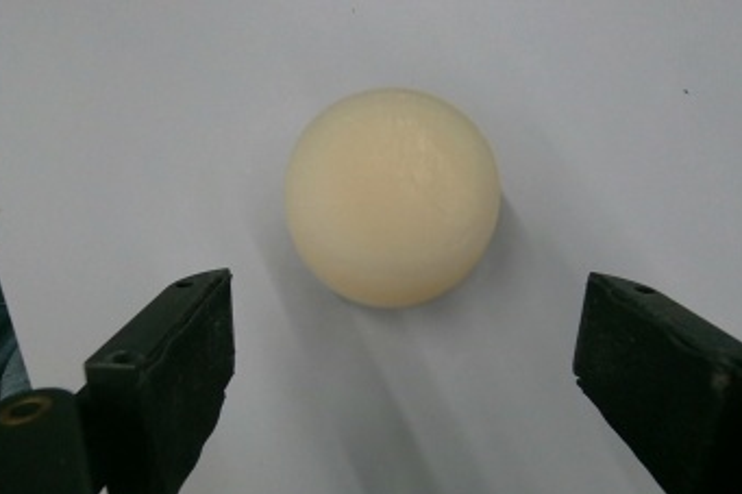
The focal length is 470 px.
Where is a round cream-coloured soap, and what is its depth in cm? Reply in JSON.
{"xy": [392, 183], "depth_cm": 13.1}
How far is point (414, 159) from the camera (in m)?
0.133
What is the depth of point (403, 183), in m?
0.131
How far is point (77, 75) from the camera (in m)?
0.189
